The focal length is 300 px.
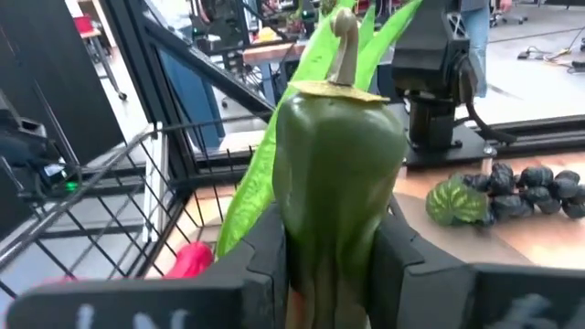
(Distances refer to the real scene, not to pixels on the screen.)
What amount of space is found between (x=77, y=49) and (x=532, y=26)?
5.226 m

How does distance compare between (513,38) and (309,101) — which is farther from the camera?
(513,38)

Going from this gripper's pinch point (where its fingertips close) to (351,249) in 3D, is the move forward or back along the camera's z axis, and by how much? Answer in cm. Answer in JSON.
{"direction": "back", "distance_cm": 3.2}

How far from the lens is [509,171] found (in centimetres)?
30.0

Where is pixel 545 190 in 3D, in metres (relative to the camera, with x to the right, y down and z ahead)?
(0.234, 0.024, 0.271)

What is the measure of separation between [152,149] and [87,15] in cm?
392.9

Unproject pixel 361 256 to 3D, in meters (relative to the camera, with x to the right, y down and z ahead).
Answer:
(0.018, 0.024, 0.078)

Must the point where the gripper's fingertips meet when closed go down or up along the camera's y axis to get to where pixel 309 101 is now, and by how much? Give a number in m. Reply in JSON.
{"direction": "up", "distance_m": 0.034}

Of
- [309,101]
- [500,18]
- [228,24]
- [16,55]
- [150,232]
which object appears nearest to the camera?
[309,101]

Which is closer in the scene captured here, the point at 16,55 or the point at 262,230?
the point at 262,230

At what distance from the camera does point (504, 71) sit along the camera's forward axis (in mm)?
3041

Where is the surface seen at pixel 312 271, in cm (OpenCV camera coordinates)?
(0.5, 2.9, 7.9)

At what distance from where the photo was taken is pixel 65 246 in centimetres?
36.3

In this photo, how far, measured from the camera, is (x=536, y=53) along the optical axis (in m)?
3.253

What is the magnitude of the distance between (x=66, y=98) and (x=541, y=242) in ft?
8.999

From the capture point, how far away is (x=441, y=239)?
0.284m

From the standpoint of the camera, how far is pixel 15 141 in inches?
16.46

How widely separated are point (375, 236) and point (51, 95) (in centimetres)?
267.2

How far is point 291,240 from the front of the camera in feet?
0.262

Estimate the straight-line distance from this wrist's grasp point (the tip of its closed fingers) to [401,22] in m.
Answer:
0.234

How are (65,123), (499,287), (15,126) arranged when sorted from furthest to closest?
(65,123), (15,126), (499,287)

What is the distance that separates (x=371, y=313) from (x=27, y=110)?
2533 millimetres

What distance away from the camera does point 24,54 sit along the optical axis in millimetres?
1908

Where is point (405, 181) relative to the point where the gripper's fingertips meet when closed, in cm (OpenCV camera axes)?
(13.2, 0.3, 26.7)

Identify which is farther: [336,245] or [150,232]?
[150,232]

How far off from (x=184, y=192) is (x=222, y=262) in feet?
1.274

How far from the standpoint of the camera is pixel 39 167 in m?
0.448
